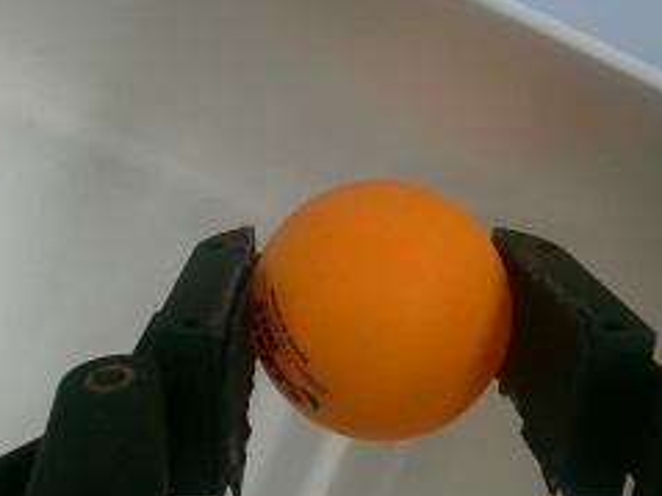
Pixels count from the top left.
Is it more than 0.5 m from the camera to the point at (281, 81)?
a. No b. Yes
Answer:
a.
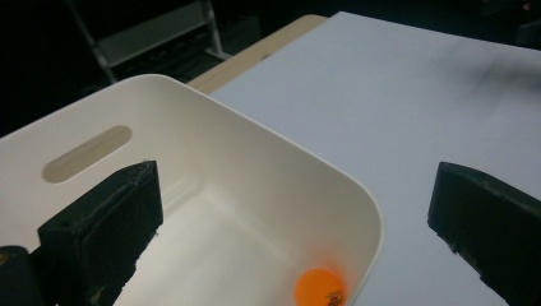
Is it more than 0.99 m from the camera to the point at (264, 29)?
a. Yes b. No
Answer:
a.
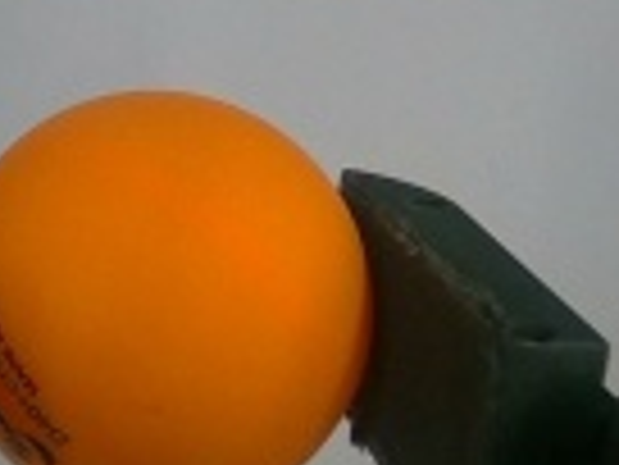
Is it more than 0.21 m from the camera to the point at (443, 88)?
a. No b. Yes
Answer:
b.
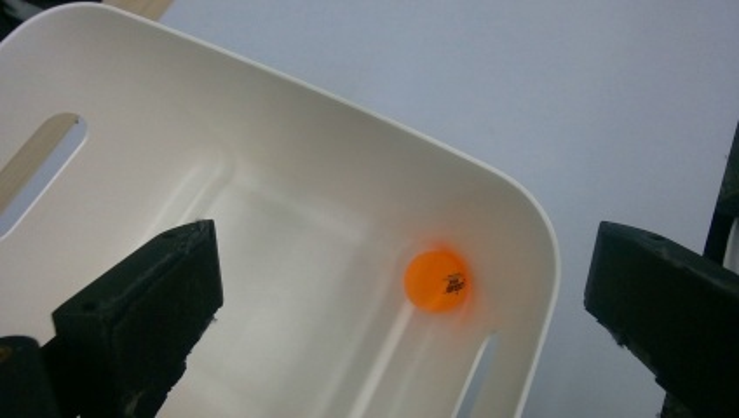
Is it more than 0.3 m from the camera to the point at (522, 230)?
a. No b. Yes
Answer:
a.
